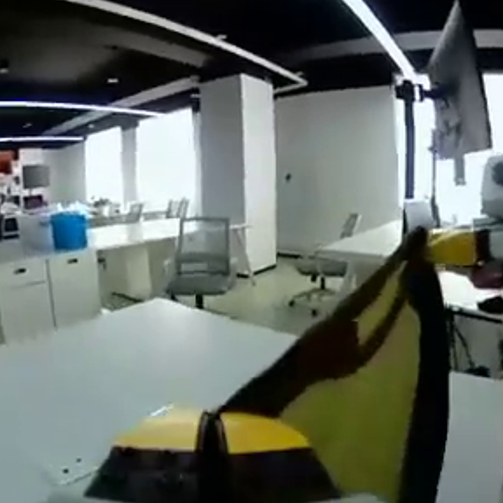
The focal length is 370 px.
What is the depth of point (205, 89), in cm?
483.9
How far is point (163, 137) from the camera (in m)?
6.255
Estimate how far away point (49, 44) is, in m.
3.257
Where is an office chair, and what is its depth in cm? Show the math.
Pixel: (199, 259)
Edges: (175, 254), (231, 266)
Size in pixels = √((231 − 175)² + (266 − 254)²) = 57 px
True size ≈ 51.1 cm
Distance from the camera = focal length × true size ÷ size in pixels = 370 × 51.1 ÷ 57 = 331.7 cm
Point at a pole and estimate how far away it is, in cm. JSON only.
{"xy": [409, 161], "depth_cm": 93.2}
